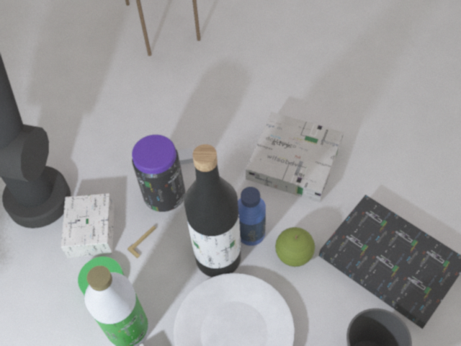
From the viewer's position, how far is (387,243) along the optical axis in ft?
3.173

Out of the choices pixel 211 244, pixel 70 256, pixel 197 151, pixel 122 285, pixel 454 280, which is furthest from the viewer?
pixel 70 256

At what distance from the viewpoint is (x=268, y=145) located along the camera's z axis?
106.8 cm

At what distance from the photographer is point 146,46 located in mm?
1223

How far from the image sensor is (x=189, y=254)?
39.25 inches

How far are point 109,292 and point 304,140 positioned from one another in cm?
46.6

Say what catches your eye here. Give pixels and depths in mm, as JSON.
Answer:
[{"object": "jar", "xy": [158, 172], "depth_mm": 938}, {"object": "book", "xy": [393, 260], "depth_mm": 950}]

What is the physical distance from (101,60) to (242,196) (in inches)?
20.45

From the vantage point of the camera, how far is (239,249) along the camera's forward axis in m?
0.944

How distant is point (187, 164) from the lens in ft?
3.593

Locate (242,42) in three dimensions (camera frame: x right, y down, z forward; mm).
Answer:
(25, -274, 1257)

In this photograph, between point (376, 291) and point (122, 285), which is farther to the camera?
point (376, 291)

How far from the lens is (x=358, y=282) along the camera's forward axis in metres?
0.955

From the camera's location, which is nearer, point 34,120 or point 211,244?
point 211,244

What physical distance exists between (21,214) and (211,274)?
34.0 centimetres

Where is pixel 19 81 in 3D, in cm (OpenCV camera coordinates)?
(-43.1, -18.6, 122.2)

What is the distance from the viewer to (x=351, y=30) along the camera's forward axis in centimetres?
126.4

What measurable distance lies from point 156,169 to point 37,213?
0.785ft
